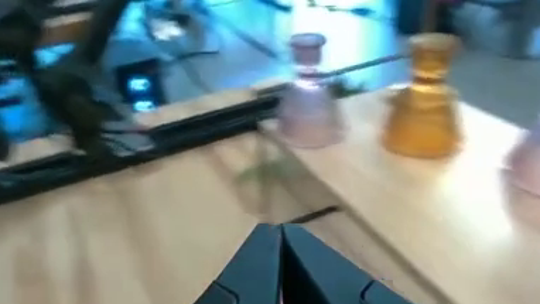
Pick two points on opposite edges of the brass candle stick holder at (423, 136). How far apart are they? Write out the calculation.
Real span ≈ 10.1 cm
Edges: (421, 34), (421, 157)
Apparent span = 157 - 34 = 123 px
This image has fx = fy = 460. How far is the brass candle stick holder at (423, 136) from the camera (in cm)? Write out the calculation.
Depth = focal length · real span / apparent span = 460 · 10.1 / 123 = 37.8 cm
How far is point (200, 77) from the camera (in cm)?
336.9
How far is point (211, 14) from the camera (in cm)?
434.8
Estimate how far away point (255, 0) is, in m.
4.65
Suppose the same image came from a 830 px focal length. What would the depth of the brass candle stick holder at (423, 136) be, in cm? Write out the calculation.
Depth = focal length · real span / apparent span = 830 · 10.1 / 123 = 68.2 cm
